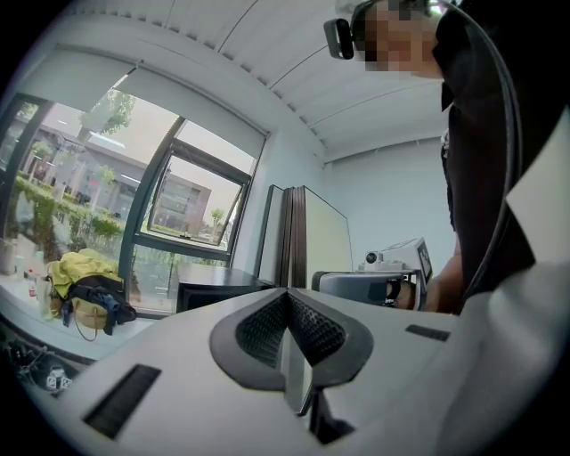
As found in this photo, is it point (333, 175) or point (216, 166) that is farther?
point (333, 175)

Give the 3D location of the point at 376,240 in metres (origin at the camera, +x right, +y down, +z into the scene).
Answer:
(1.004, 0.165, 1.324)

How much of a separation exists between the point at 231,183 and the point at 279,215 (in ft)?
2.236

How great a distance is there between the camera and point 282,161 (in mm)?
1412

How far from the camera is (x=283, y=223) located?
115.9 cm

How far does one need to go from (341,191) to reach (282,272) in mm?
1393

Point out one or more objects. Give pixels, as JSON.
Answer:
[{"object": "window", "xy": [177, 195]}]

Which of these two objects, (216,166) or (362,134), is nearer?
(216,166)

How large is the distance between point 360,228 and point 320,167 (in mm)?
1110

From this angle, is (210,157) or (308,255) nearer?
(308,255)

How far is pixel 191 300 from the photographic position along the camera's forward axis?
353 millimetres

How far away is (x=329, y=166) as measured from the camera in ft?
6.604

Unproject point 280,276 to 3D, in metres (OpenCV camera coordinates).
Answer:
(-0.036, 0.401, 1.006)

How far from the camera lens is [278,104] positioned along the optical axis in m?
1.281

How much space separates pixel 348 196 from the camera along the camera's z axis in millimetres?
1680

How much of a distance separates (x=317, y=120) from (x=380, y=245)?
174.2 cm

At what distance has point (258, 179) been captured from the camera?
1.325m

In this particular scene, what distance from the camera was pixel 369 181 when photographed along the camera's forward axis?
1.523m
